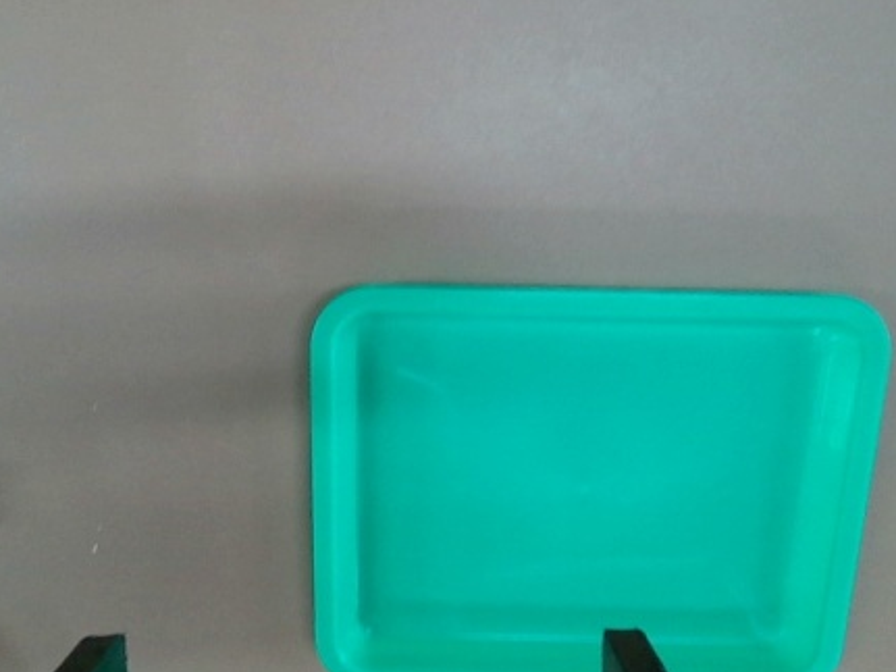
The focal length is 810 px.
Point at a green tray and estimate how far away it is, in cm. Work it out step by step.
Pixel: (549, 464)
Edge pixels: (314, 488), (865, 497)
Size in pixels = sqrt((865 - 314)**2 + (497 - 488)**2) = 551 px
True size ~ 32.8 cm
Distance from the camera = focal length * true size / size in pixels = 810 * 32.8 / 551 = 48.2 cm
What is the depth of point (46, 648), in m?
0.54
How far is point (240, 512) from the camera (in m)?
0.52
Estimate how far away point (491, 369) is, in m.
0.49
